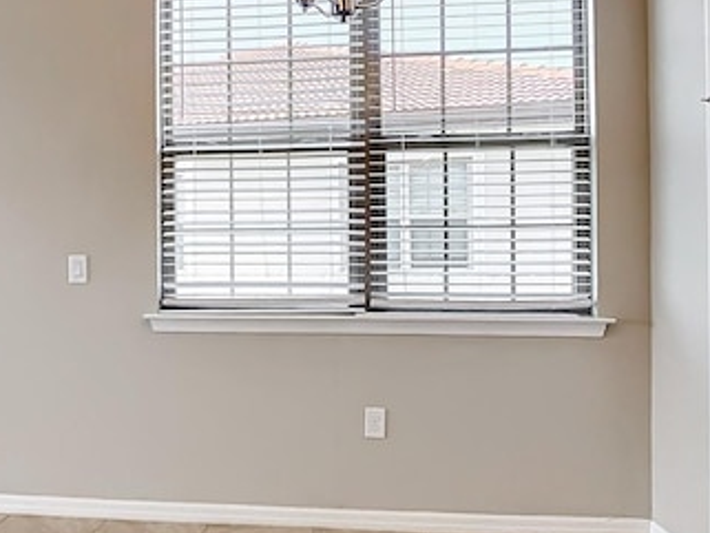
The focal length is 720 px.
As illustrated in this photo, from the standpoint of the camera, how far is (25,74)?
9.38 feet

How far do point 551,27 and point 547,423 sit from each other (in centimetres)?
155

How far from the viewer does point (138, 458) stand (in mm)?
2923

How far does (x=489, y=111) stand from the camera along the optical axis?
2.98m

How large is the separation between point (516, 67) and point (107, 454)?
7.54ft

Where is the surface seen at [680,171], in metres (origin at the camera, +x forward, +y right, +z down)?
(2.73, 1.09, -0.33)

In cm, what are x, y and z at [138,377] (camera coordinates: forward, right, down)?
(292, -92, 47)

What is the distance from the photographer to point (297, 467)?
295 cm

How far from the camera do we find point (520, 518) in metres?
3.00

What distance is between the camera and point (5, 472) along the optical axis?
2.91 metres

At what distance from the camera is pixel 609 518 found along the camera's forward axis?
3.02 metres

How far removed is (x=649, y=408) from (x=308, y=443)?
1307mm

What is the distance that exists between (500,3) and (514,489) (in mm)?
1918

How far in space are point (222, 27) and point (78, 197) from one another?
94 cm

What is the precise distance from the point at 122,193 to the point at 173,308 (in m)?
0.53

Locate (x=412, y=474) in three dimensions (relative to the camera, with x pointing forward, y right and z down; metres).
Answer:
(2.98, 0.21, 0.83)

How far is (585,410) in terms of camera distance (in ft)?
9.87

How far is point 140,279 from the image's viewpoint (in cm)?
291
